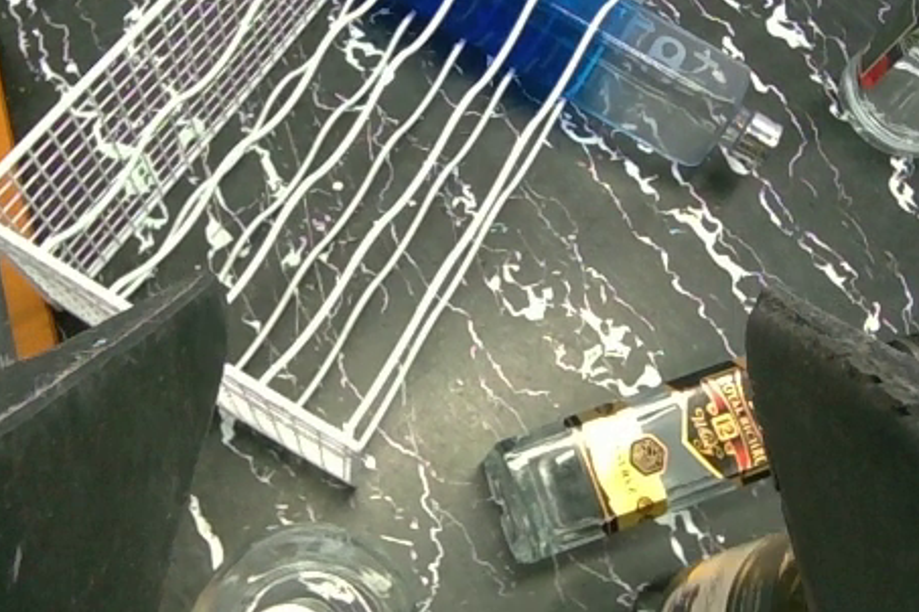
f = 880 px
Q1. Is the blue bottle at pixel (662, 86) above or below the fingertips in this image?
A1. above

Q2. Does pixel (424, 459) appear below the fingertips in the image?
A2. yes

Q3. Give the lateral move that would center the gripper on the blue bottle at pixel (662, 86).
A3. 10.9 centimeters to the right

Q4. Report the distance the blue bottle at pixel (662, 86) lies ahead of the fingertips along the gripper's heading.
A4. 32.1 centimeters

